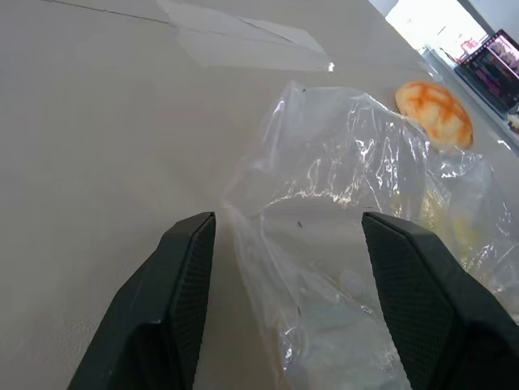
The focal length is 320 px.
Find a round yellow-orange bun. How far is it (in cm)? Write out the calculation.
Pixel: (426, 101)
Edges: (406, 84), (470, 146)
Span in the image = sqrt((470 - 406)**2 + (146 - 84)**2) = 89 px
Real span ~ 8.8 cm
Distance = focal length * real span / span in the image = 320 * 8.8 / 89 = 31.6 cm
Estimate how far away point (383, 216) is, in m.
0.09
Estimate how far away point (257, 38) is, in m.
0.23
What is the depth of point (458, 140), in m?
0.30
